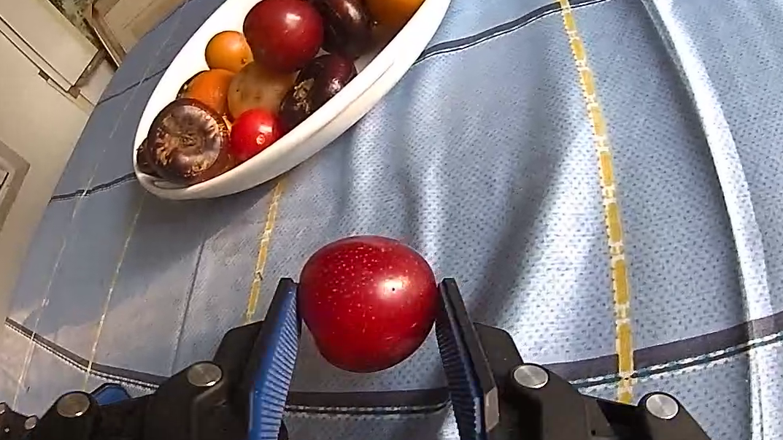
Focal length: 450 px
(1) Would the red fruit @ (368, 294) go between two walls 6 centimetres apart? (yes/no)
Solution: Yes
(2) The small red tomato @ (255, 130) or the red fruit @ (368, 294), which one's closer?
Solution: red fruit
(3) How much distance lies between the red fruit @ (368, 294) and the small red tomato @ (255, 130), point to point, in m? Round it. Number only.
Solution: 0.13
